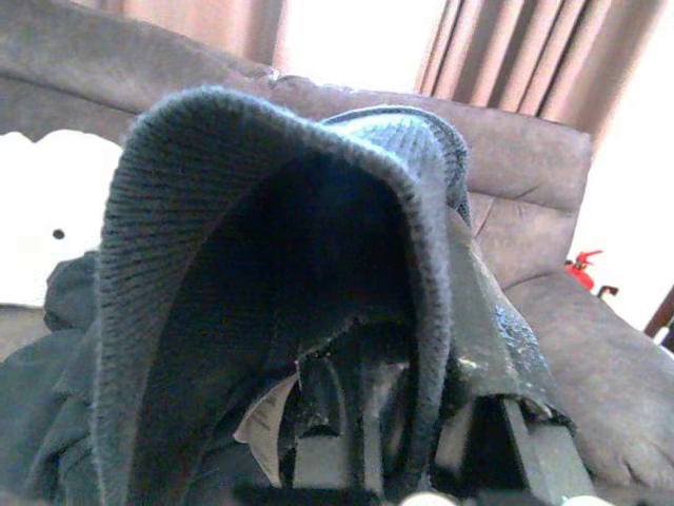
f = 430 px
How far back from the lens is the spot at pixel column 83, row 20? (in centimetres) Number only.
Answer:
95.5
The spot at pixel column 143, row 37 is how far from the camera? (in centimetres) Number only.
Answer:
97.6
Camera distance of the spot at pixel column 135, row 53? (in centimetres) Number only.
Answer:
96.7
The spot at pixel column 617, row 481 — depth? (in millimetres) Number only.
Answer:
713
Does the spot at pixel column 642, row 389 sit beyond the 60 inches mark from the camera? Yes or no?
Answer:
no
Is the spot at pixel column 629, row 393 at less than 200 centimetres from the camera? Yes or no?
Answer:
yes
